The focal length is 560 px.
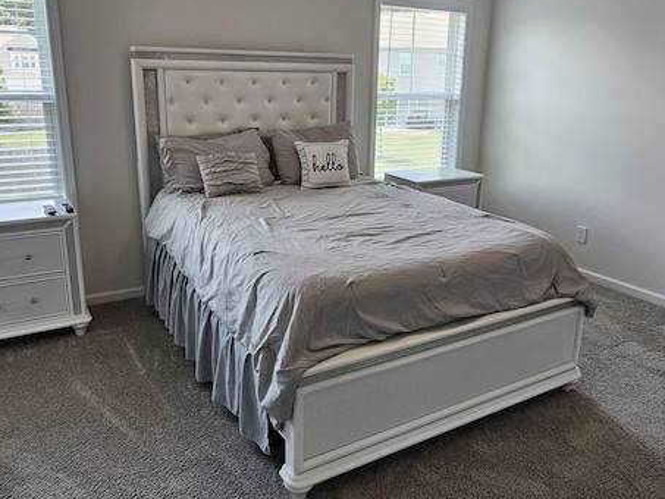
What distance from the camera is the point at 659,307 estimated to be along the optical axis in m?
3.77

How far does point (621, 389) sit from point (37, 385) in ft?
9.46

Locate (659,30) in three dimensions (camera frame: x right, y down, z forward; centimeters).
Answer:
(213, -143, 351)

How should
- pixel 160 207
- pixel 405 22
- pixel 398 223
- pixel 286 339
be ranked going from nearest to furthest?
1. pixel 286 339
2. pixel 398 223
3. pixel 160 207
4. pixel 405 22

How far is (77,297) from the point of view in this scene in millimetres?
3180

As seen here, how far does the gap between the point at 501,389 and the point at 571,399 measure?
0.46 m

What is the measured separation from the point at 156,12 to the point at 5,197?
1436mm

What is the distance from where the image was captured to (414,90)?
4.57 m

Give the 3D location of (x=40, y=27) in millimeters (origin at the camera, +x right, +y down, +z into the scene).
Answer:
(-1667, -1271, 3121)

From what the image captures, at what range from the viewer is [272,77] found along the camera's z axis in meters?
3.79

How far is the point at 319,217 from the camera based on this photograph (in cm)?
284

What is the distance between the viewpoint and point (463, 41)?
15.2 ft

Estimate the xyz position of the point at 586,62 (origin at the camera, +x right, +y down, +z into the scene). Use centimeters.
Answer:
(187, -138, 399)

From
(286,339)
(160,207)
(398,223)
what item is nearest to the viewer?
(286,339)

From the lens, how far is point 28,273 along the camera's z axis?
3.01 m

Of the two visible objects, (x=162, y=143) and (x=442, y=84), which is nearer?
(x=162, y=143)

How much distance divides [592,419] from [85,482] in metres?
2.16

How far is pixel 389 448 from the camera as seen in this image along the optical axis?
2.23 metres

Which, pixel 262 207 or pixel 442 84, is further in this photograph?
pixel 442 84

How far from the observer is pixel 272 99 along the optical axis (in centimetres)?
383

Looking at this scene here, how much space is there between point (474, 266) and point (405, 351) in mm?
469

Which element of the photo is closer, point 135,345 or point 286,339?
point 286,339

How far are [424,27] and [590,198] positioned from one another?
6.22ft
